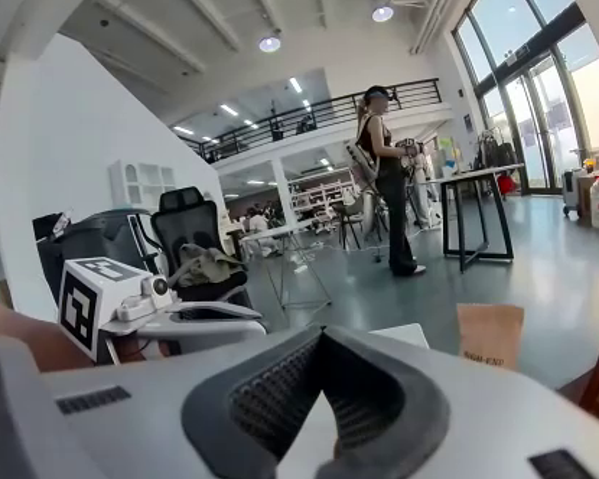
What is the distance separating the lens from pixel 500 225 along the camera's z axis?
2.05 m

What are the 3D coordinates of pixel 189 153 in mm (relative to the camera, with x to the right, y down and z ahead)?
(-2201, -1656, 3961)

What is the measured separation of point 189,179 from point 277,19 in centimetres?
499.8

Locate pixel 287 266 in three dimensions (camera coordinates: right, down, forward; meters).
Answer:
(-0.164, 0.373, 3.052)

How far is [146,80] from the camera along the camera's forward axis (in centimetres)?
514.6

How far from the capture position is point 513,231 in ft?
5.81

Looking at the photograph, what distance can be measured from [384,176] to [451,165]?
25.41 inches

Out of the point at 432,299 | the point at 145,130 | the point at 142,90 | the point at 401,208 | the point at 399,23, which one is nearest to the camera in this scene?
the point at 432,299

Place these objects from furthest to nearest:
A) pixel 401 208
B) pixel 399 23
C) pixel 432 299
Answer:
pixel 399 23 > pixel 401 208 > pixel 432 299

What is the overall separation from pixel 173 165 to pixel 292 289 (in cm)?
303.9

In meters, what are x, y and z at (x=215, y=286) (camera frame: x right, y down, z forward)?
(-0.519, 0.293, 1.327)

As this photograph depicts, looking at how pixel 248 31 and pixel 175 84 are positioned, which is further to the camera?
pixel 175 84

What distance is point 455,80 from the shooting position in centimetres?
380.1

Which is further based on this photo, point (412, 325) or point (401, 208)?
point (401, 208)

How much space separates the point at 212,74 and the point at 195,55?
0.83 metres

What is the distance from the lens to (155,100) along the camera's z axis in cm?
611.2

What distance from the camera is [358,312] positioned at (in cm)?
142.3

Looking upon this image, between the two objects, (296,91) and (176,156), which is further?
(296,91)

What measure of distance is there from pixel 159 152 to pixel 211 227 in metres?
2.53

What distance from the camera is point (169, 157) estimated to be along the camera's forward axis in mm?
3374

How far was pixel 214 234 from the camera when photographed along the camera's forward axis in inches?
66.89

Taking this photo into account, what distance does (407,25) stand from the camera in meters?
4.28

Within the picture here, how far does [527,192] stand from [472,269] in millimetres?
3723
